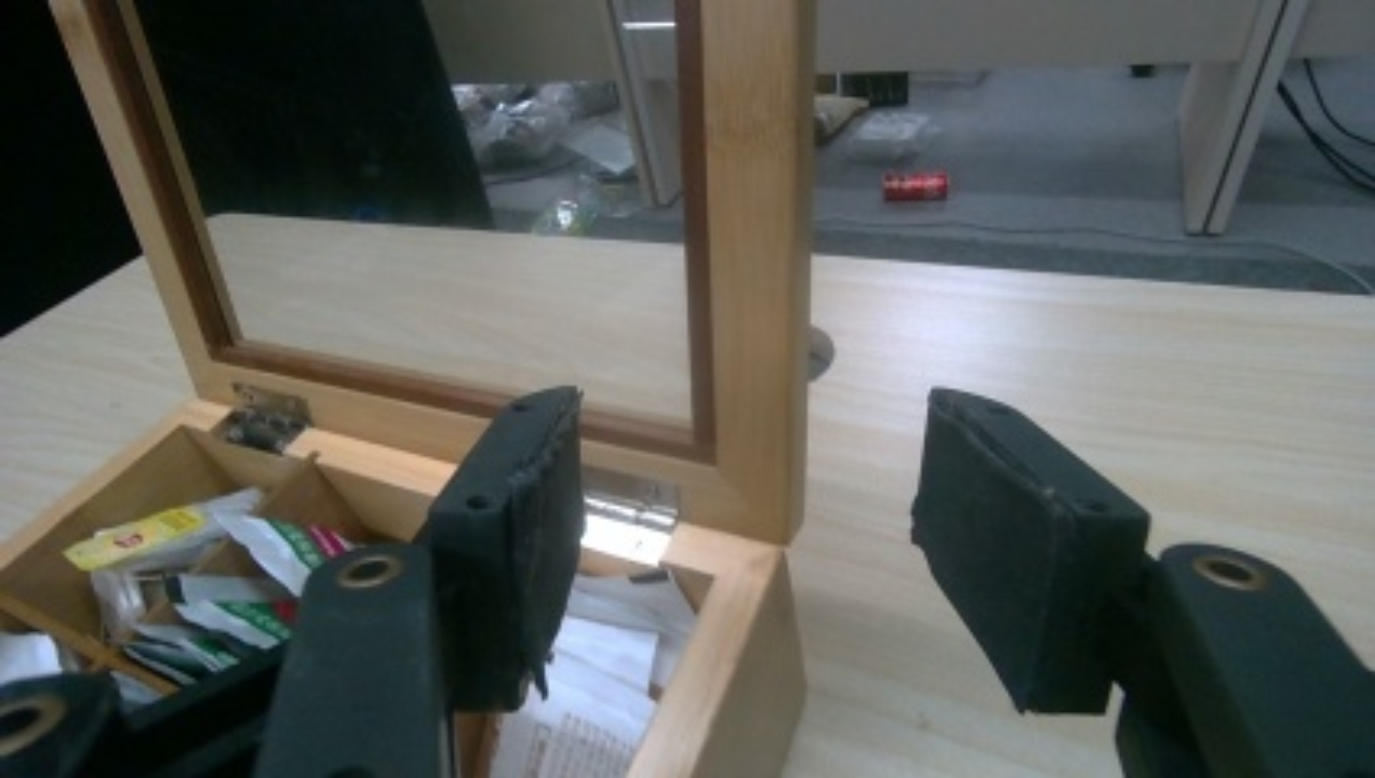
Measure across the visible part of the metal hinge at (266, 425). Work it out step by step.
True size: about 1.9 cm
Edges: (261, 450), (274, 393)
Size in pixels = sqrt((274 - 261)^2 + (450 - 393)^2) = 58 px
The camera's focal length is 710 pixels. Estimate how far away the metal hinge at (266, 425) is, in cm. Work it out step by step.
Depth = focal length * true size / size in pixels = 710 * 1.9 / 58 = 23.3 cm
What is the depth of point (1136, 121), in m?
1.683
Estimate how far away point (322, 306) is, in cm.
22.2
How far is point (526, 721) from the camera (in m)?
0.172
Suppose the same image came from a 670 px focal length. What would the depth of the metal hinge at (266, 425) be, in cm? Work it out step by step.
Depth = focal length * true size / size in pixels = 670 * 1.9 / 58 = 21.9 cm
